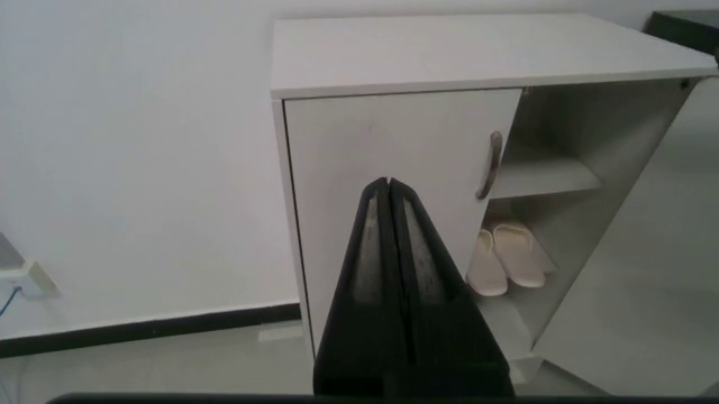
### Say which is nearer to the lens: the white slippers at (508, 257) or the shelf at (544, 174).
The shelf

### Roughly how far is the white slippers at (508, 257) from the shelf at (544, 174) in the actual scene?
Around 21.8 centimeters

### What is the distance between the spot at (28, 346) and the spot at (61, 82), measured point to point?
Around 82.3 centimeters

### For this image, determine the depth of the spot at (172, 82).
Around 64.3 centimeters

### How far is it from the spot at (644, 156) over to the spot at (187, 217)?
Around 88.2 centimeters

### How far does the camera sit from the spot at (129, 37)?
Around 59.0 centimeters

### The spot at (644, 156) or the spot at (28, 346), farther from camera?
The spot at (28, 346)

